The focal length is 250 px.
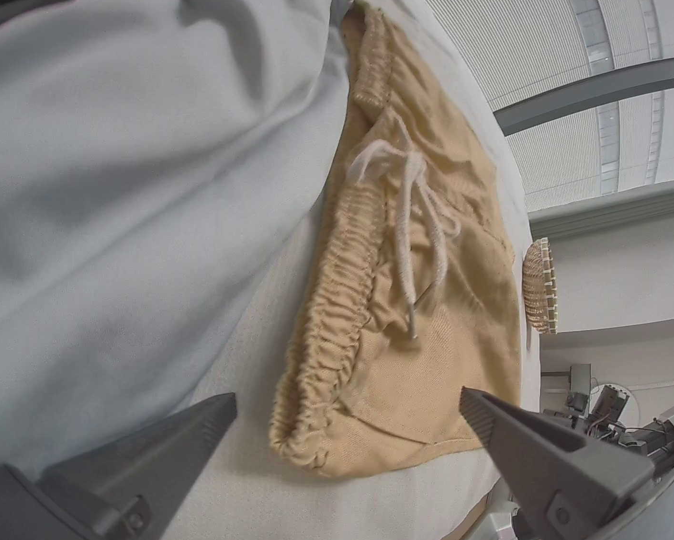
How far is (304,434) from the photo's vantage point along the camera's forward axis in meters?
0.07

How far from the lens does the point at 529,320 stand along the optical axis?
1.830ft

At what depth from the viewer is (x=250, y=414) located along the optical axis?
8.5cm

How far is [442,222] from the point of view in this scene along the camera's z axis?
0.15m

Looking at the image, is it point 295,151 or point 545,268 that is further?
point 545,268

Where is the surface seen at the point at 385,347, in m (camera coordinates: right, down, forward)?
(0.025, 0.041, 0.127)

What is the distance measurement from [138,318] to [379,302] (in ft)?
0.31

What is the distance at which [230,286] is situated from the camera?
6.4cm

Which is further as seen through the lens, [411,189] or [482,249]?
[482,249]

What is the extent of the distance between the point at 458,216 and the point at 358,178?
0.371 ft

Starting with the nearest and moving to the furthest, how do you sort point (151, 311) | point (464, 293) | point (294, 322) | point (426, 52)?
point (151, 311), point (294, 322), point (464, 293), point (426, 52)

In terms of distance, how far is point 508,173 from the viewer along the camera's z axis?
2.399 feet

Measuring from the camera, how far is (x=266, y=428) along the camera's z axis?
0.09 meters

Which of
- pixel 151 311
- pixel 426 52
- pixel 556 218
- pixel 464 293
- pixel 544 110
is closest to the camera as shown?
pixel 151 311

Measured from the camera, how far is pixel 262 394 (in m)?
0.09

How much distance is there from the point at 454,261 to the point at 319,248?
12.0 cm

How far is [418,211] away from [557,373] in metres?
2.60

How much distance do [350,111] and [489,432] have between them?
0.18m

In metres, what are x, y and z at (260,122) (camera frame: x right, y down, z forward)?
(-0.028, -0.054, 0.081)

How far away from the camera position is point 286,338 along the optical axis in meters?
0.10

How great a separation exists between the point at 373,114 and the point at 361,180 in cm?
5.9

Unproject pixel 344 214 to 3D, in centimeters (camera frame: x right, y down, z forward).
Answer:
(0.3, -2.7, 11.7)

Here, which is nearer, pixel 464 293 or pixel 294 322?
pixel 294 322
